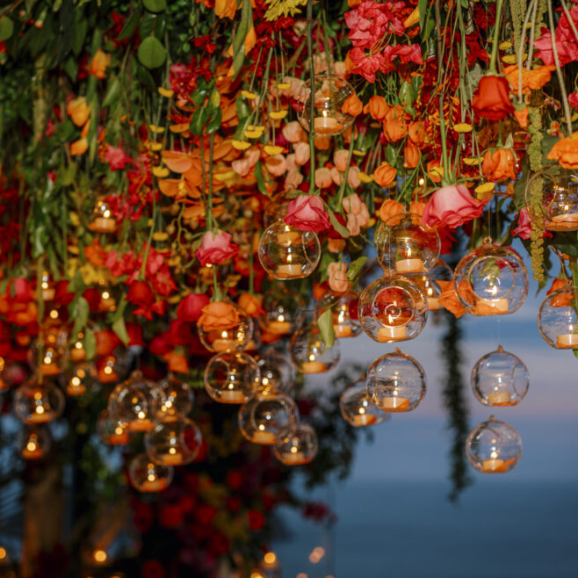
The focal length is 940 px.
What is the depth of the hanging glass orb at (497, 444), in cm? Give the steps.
Edges: (491, 415), (491, 473)
Physical size ≈ 11.3 cm
Size in the image = 473 - 415 = 58 px
Distance = focal length * physical size / size in the image = 940 * 11.3 / 58 = 183.1 cm
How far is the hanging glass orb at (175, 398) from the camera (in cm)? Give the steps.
Edges: (171, 374), (171, 420)
Physical size ≈ 10.8 cm
Size in the image = 420 - 374 = 46 px
Distance = focal length * physical size / size in the image = 940 * 10.8 / 46 = 220.7 cm
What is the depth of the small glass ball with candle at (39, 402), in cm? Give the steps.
Edges: (13, 402), (65, 402)
Physical size ≈ 13.9 cm
Size in the image = 65 - 13 = 52 px
Distance = focal length * physical size / size in the image = 940 * 13.9 / 52 = 251.3 cm
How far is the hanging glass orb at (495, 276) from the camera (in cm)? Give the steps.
Edges: (487, 238), (487, 315)
Physical size ≈ 10.7 cm
Size in the image = 315 - 238 = 77 px
Distance = focal length * physical size / size in the image = 940 * 10.7 / 77 = 130.6 cm
